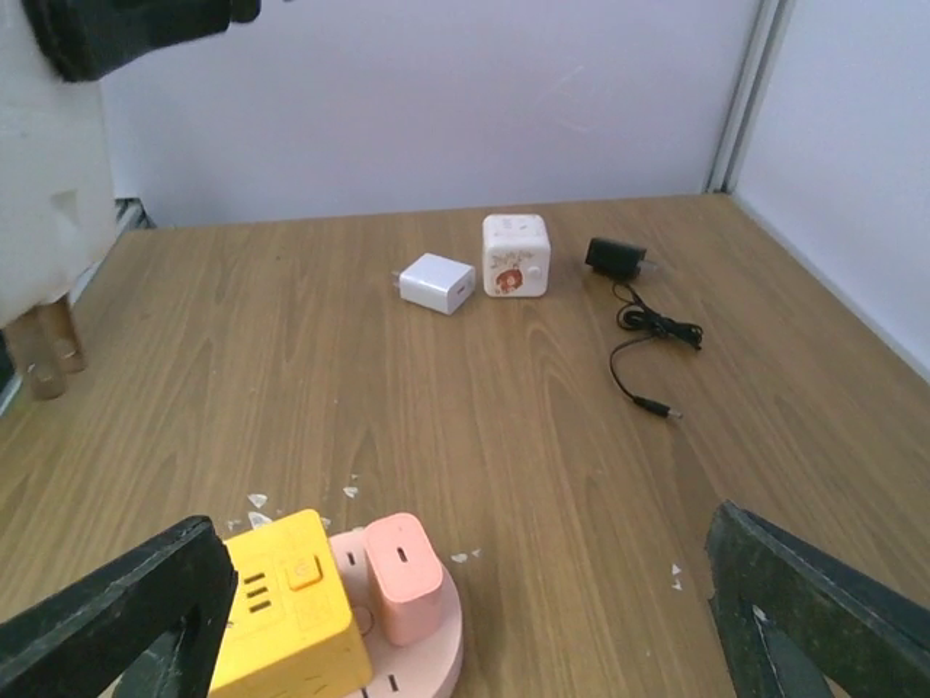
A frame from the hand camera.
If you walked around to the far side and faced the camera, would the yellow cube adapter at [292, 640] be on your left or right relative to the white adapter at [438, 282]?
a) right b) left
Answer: a)
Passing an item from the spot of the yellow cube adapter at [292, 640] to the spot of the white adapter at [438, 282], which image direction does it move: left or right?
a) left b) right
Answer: b)
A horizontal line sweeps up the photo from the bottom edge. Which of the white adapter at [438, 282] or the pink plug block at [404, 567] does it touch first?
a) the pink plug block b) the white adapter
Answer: a)
